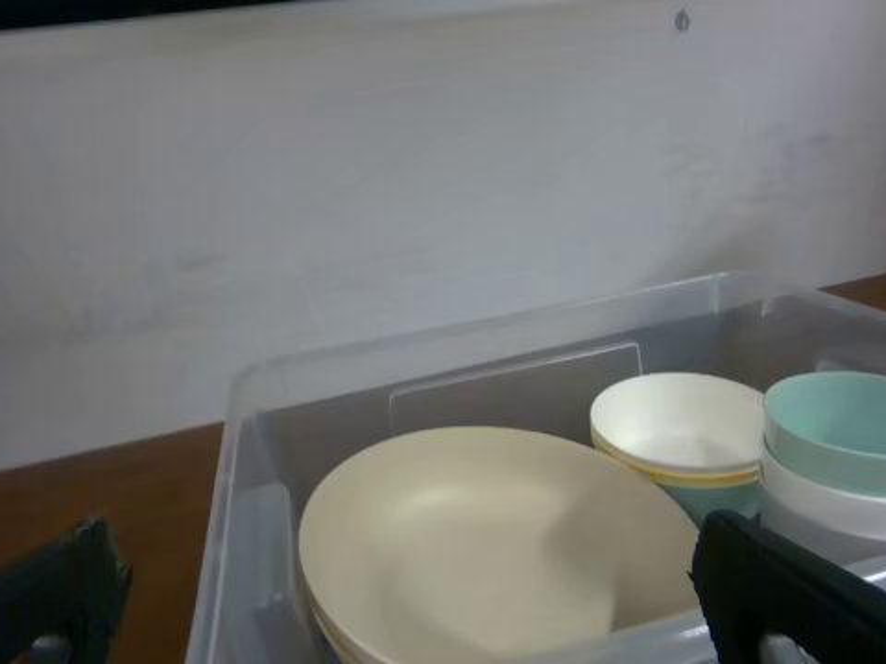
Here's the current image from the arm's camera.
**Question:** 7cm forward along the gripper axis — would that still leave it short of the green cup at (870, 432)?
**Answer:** yes

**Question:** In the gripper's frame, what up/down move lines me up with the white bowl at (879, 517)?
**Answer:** Move 10.3cm down.

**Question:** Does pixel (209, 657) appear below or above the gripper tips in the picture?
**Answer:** In the picture, pixel (209, 657) is below the gripper tips.

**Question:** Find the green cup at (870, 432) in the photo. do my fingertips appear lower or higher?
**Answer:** In the photo, the fingertips appear lower than the green cup at (870, 432).

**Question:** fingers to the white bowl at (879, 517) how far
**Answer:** approx 24.5cm

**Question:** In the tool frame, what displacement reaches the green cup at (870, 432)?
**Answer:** Shift 22.7cm to the right, 10.3cm down and 17.4cm forward.

